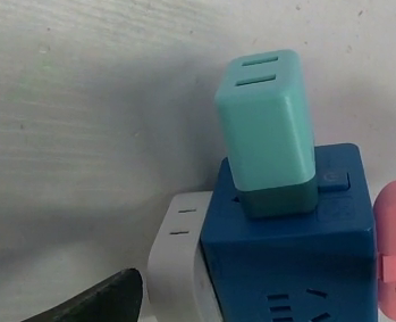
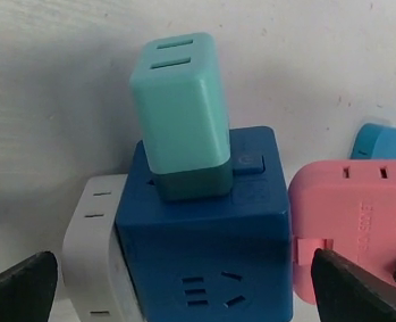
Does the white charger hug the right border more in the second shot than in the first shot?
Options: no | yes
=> no
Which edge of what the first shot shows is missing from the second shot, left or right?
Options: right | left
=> left
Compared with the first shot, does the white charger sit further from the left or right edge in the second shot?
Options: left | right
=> right
